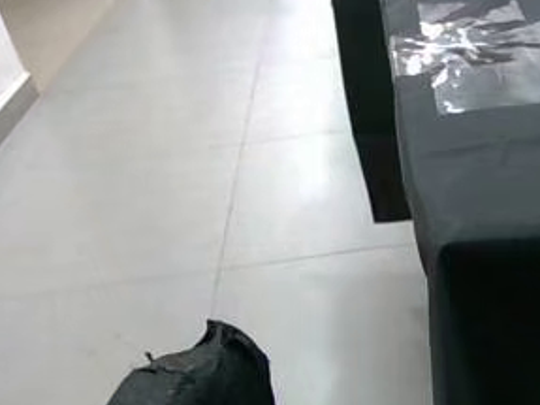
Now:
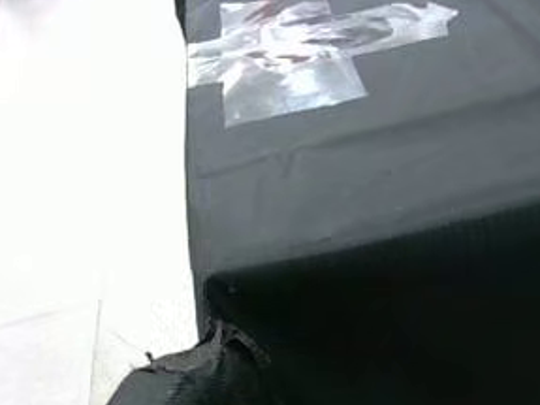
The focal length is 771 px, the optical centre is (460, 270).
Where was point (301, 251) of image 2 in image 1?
[527, 234]
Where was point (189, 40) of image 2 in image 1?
[387, 33]
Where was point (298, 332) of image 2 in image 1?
[516, 308]
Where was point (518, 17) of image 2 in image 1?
out of view
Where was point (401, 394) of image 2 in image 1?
out of view
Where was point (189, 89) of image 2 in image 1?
[396, 77]
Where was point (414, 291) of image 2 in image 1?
out of view
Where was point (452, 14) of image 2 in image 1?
out of view
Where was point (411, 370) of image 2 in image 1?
out of view
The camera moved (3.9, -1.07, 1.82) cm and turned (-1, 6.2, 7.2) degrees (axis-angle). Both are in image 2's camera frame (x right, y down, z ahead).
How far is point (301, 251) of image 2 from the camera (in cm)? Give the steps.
In image 1: (527, 234)
Lens distortion: small
Corrected for the turn = (527, 234) rotated by (1, -6.2, -7.2) degrees = (438, 218)
Parallax in x = 438 - 301 = 137 px
Pixels from centre = 438 - 460 = -22 px
Depth = (focal length × move right - pixels from centre × move ahead) / parallax = (771 × 3.9 - (-22) × 1.82) / 137 = (3006.9 - (-40.04)) / 137 = 3046.94 / 137 = 22.2 cm
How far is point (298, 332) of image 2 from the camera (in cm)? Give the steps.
In image 1: (516, 308)
Lens distortion: small
Corrected for the turn = (516, 308) rotated by (1, -6.2, -7.2) degrees = (436, 292)
Parallax in x = 436 - 298 = 138 px
Pixels from centre = 436 - 460 = -24 px
Depth = (focal length × move right - pixels from centre × move ahead) / parallax = (771 × 3.9 - (-24) × 1.82) / 138 = (3006.9 - (-43.68)) / 138 = 3050.58 / 138 = 22.1 cm
